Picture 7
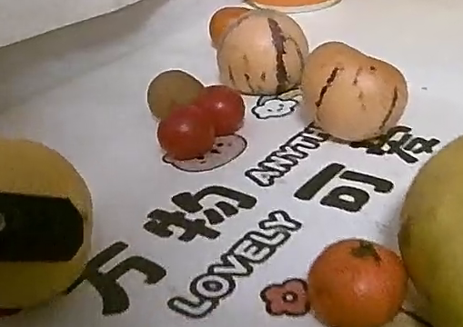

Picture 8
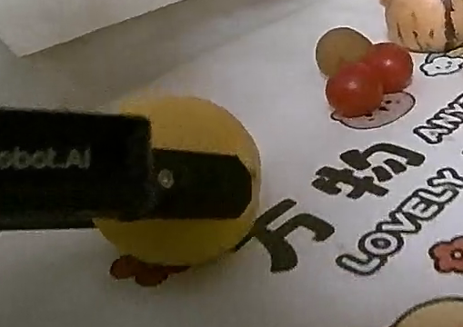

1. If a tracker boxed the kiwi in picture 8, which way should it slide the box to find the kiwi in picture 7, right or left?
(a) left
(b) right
(a) left
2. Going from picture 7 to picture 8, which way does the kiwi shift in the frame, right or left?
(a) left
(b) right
(b) right
